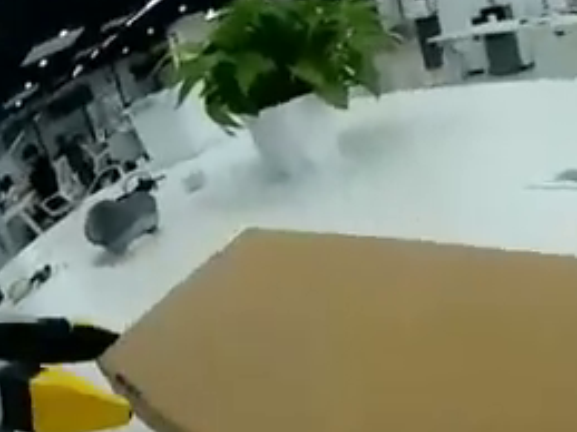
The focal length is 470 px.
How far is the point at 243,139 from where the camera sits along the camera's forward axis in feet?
4.468

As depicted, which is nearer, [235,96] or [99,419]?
[99,419]

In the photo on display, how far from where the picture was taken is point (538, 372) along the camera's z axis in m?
0.125

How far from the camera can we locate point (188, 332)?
0.836 ft

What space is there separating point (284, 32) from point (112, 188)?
111.2 cm

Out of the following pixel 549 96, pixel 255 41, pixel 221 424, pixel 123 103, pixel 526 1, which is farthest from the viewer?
pixel 123 103

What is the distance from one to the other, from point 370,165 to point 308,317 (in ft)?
1.699

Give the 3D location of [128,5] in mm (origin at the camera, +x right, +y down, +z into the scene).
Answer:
(-2541, -2976, 6021)

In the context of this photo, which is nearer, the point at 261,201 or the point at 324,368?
the point at 324,368

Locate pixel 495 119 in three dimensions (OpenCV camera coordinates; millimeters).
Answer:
(344, -177, 744)

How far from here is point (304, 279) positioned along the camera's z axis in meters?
0.248

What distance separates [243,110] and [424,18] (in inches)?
227.49

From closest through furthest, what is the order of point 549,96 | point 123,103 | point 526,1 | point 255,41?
point 255,41 < point 549,96 < point 526,1 < point 123,103

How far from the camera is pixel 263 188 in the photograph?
0.798m

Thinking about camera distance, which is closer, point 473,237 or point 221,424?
point 221,424

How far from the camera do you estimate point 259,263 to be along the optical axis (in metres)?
0.290

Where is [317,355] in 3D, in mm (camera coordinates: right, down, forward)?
(10, 55, 184)

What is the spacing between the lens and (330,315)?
204 mm

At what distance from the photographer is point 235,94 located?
750mm

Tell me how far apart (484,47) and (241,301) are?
4602 mm

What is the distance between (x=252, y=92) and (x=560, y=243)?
511 millimetres

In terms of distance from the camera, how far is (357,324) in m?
0.190

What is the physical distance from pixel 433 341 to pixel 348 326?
4.2 cm
